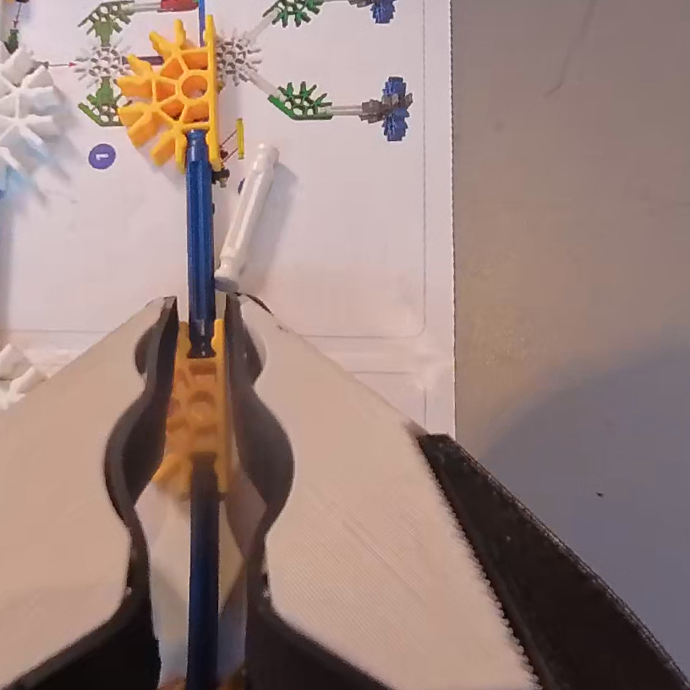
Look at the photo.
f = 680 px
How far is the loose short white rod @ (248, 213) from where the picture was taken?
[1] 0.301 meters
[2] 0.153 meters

[2] 0.153 meters

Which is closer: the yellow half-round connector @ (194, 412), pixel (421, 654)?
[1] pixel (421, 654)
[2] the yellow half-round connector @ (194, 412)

[1] pixel (421, 654)

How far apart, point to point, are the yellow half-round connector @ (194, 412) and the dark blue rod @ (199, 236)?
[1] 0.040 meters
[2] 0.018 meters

[1] 0.040 meters

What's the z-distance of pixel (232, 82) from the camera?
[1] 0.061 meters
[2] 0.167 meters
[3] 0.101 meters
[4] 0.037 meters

[2] 0.167 meters

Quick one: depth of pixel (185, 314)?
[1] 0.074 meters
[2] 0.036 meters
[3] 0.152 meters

[3] 0.152 meters

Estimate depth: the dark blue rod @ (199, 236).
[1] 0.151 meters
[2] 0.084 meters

[1] 0.151 meters

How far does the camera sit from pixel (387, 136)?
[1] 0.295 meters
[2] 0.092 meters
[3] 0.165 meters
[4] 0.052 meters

[3] 0.165 meters

